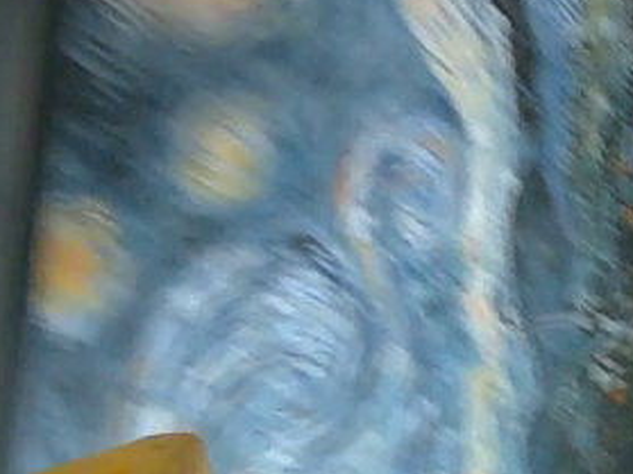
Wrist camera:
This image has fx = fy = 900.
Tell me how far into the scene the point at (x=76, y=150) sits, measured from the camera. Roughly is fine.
0.12 m

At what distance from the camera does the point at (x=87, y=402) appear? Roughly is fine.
0.13 m

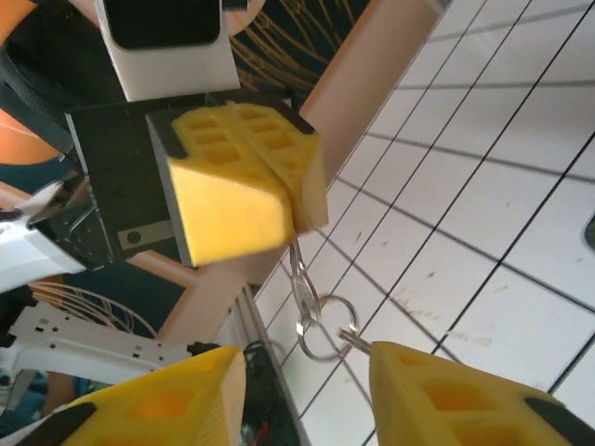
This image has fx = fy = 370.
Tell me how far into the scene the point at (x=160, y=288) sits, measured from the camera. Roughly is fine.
0.76 m

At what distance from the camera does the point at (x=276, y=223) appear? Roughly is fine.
0.10 m

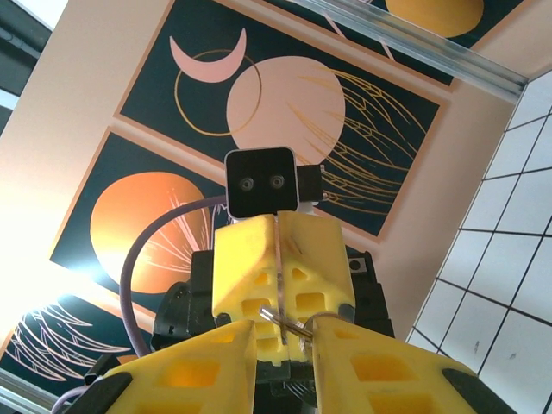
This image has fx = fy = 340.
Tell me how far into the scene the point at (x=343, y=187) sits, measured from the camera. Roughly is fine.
0.71 m

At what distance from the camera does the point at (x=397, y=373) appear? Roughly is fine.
0.07 m

